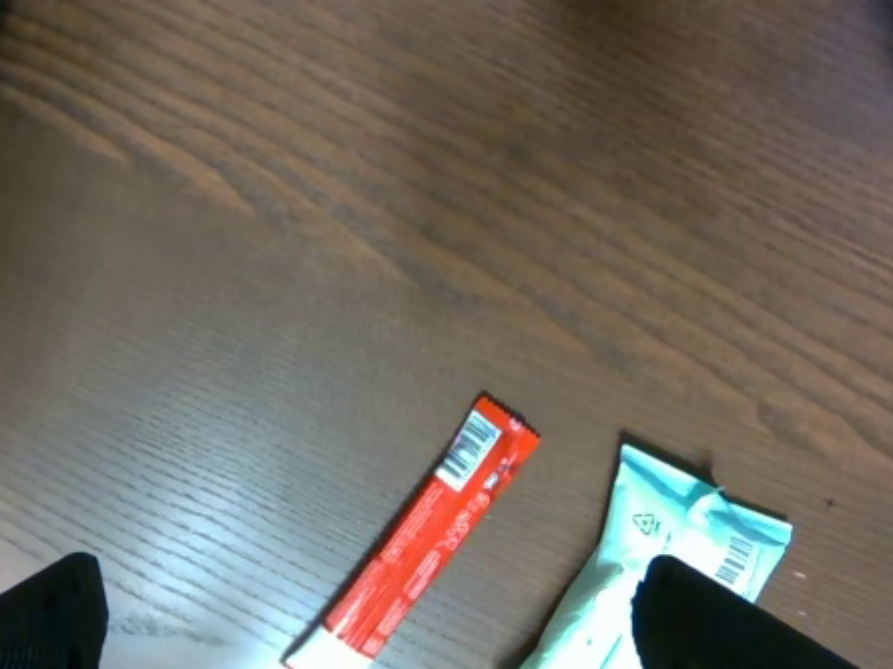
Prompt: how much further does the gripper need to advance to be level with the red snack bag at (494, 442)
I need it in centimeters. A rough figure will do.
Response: 17 centimeters.

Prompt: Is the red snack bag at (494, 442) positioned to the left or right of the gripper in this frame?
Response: Right.

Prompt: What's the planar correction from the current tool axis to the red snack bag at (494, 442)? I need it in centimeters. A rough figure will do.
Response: Right by 6 centimeters, down by 8 centimeters.

